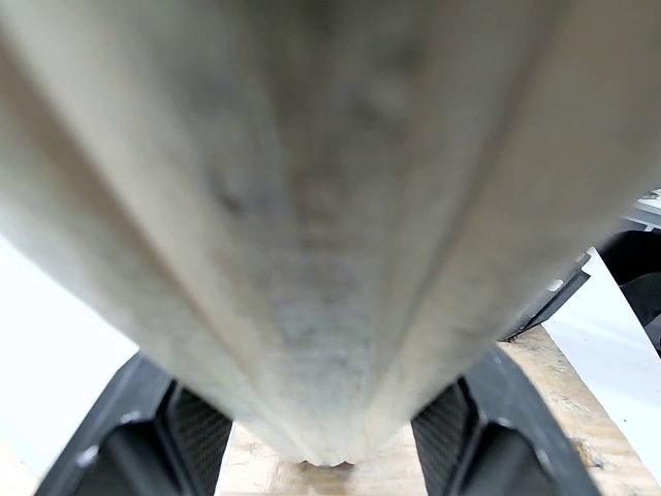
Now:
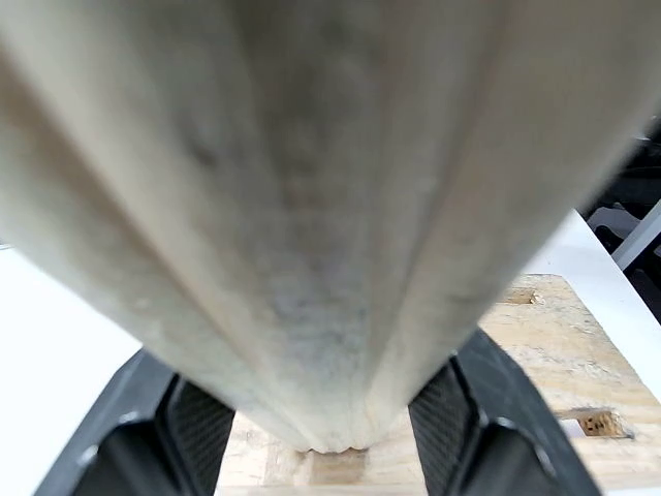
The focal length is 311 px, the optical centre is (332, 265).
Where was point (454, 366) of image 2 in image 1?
on the gripper
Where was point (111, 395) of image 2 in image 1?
on the gripper
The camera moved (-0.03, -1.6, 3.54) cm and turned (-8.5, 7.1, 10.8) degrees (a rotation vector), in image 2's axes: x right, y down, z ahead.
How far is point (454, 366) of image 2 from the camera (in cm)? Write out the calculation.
Same point in image 1: it moves with the camera, so can't triangulate
Depth by eye ~ 6.1 cm
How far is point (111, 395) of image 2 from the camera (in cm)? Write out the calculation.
Same point in image 1: it moves with the camera, so can't triangulate
Depth by eye ~ 5.8 cm
